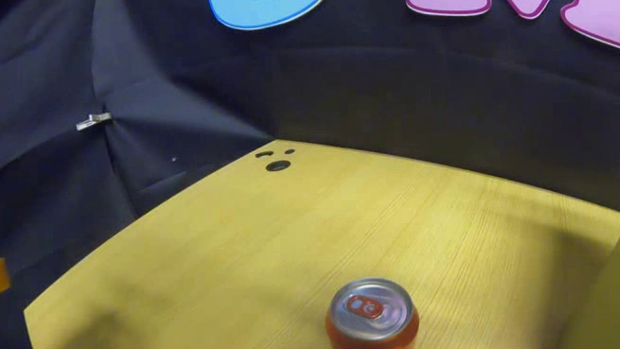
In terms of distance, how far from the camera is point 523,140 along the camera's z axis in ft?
1.31

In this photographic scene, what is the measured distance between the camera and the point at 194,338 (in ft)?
0.93

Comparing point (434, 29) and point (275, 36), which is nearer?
point (434, 29)

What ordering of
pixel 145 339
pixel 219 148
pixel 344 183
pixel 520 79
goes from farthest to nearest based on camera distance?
1. pixel 219 148
2. pixel 344 183
3. pixel 520 79
4. pixel 145 339

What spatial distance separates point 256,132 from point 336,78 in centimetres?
31.1

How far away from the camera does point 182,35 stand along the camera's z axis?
24.18 inches

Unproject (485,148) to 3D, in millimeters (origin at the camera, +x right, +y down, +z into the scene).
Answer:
(293, -66, 460)

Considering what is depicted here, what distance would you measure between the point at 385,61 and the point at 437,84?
0.305 feet

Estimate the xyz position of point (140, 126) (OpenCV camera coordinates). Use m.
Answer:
(-0.483, -0.182, 0.768)

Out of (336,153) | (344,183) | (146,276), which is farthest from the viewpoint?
(336,153)

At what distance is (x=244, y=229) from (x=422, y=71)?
1.300ft

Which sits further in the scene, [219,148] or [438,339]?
[219,148]

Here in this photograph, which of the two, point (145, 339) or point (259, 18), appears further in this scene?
point (259, 18)

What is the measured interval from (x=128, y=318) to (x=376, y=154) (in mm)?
574

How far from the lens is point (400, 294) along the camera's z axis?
0.559 feet

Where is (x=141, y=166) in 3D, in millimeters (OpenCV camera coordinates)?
(-512, -55, 830)

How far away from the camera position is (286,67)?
0.57 m

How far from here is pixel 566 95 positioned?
0.30m

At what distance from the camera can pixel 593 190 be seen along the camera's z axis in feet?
1.15

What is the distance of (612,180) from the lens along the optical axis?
312mm

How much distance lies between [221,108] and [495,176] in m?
0.66

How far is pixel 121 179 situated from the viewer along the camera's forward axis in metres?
0.83

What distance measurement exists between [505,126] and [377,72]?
23.2cm
